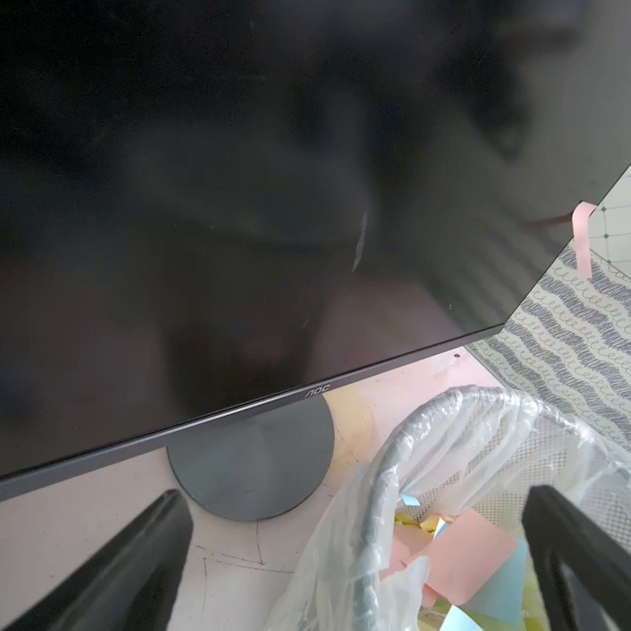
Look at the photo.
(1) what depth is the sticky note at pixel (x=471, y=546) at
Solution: I'd say 28.3 centimetres.
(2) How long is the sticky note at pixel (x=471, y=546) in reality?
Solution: It measures roughly 6.9 centimetres.
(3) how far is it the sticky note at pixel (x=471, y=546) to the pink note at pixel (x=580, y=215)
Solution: 31.4 centimetres or so.
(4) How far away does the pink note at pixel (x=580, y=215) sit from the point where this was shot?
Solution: Roughly 36.8 centimetres from the viewpoint.
